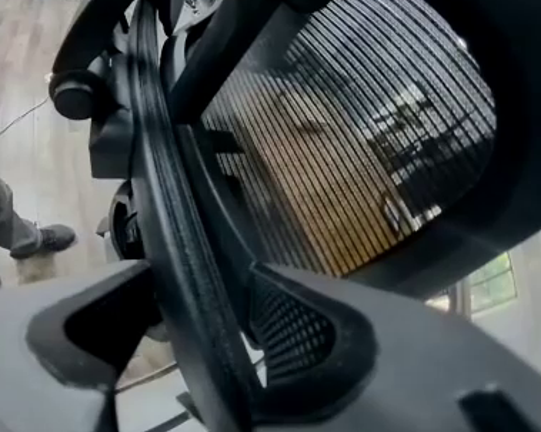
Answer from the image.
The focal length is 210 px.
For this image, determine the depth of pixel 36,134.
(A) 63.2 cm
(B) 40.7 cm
(A)
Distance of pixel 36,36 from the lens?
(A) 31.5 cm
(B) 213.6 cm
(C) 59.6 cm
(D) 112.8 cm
(C)
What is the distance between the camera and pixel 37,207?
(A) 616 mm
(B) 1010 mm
(A)
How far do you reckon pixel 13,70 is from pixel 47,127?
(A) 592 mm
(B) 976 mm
(A)
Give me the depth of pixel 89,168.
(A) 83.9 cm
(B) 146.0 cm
(A)
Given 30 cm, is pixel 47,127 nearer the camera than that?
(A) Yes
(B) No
(B)
